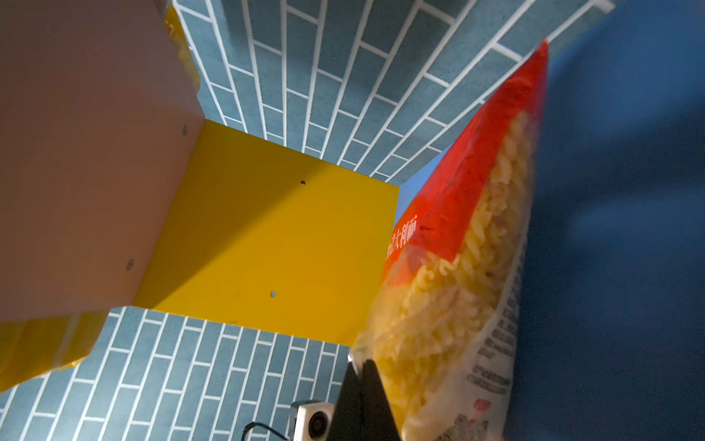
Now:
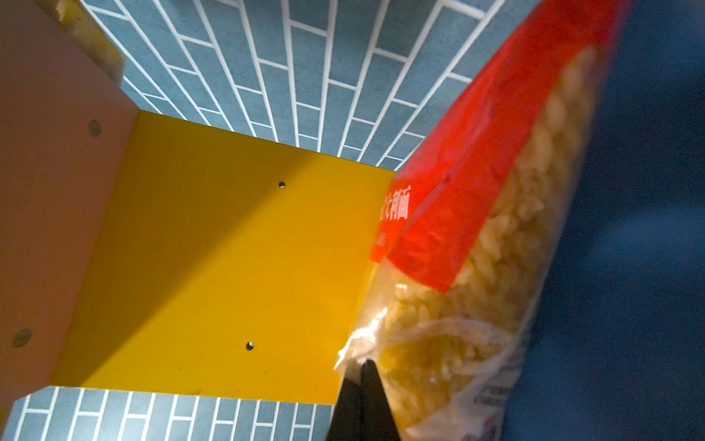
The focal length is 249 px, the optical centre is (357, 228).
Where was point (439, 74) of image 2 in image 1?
[419, 116]
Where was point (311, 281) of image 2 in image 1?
[319, 253]
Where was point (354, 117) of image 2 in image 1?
[353, 138]
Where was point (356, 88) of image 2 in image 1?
[358, 118]
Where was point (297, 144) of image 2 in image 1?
[302, 155]
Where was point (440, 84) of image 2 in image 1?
[420, 123]
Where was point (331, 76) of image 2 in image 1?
[340, 107]
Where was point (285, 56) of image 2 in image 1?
[308, 89]
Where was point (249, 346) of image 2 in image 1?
[272, 294]
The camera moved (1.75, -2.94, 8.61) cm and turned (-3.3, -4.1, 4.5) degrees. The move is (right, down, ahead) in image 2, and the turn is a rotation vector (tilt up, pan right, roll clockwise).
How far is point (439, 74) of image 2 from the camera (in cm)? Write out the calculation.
In image 1: (419, 116)
Lens distortion: small, but non-square pixels can throw off triangulation
Depth ≈ 26.2 cm
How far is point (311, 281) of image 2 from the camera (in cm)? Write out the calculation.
In image 1: (319, 253)
Lens distortion: small
Without the rotation = (319, 253) rotated by (3.3, 4.1, -4.5) degrees = (339, 241)
Disparity in y = 241 − 281 = -40 px
Pixels from centre = 241 − 228 = 13 px
Depth = (focal length × move down − pixels from centre × move ahead) / disparity = (249 × (-2.94) − 13 × 8.61) / (-40) = (-732.06 − 111.93) / (-40) = -843.99 / (-40) = 21.1 cm
